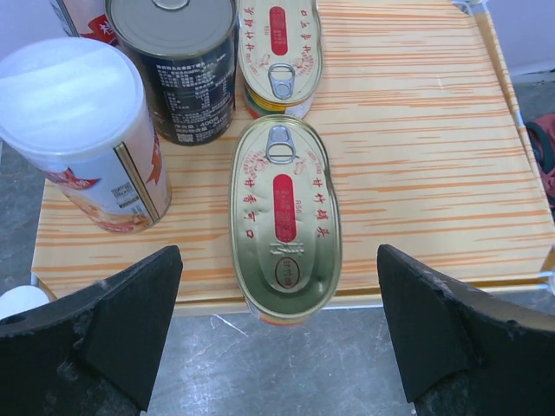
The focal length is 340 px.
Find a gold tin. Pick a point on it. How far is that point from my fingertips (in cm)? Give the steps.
Where the fingertips would meet: pixel (277, 251), depth ≈ 14.9 cm
Gold tin: pixel (284, 211), depth ≈ 22.4 cm
Ahead = object depth − fingertip depth = 22.4 − 14.9 = 7.5 cm
Right of the fingertips ≈ 0.3 cm
Down from the fingertips ≈ -1.6 cm
Total distance = √(ahead² + right² + down²) = √(7.5² + 0.3² + (-1.6)²) = 7.7 cm
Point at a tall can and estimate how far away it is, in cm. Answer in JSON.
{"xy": [74, 112], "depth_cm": 14.7}
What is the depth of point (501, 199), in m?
0.28
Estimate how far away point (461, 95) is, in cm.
31.7
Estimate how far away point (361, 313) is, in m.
0.55
